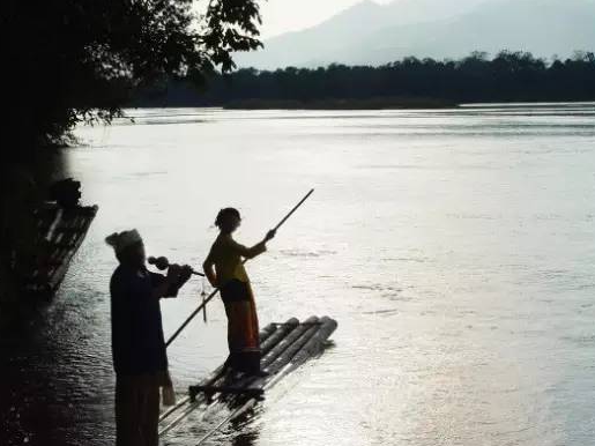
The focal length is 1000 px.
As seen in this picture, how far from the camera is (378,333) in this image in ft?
38.4

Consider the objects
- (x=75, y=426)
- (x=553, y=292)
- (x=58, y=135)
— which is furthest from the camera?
(x=553, y=292)

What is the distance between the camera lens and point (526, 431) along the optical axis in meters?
8.11

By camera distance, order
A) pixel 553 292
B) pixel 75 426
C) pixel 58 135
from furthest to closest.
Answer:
1. pixel 553 292
2. pixel 58 135
3. pixel 75 426

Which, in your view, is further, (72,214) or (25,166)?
(72,214)

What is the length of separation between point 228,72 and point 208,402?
5197 mm

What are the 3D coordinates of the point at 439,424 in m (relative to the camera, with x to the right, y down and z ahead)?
(1.18, 1.68, 8.28)

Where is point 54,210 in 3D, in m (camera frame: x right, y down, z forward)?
(-3.65, -0.18, 15.02)

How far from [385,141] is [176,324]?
48538 millimetres

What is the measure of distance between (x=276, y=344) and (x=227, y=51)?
3621mm

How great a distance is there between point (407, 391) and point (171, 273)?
10.9ft

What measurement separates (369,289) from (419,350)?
3759 millimetres

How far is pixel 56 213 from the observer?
15025mm

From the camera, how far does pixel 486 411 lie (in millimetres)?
8643

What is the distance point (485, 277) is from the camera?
1545 centimetres

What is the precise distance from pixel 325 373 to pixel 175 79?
4.38 metres

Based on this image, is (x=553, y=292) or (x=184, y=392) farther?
(x=553, y=292)

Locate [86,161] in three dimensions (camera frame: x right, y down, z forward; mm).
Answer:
(-9780, -2858, 46257)

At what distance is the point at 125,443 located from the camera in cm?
669

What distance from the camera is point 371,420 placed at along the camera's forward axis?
27.7 feet

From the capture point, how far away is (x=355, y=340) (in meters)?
11.4

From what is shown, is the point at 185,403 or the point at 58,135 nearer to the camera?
the point at 185,403

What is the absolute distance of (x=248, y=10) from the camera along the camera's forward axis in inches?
451
